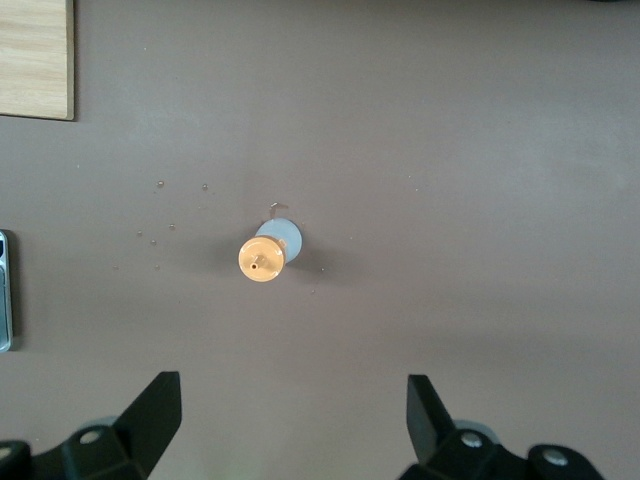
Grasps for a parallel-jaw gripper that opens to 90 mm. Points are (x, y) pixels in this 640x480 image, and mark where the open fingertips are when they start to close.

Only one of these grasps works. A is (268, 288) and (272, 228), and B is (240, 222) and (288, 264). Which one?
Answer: A

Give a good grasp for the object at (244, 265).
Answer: [[239, 237], [285, 279]]

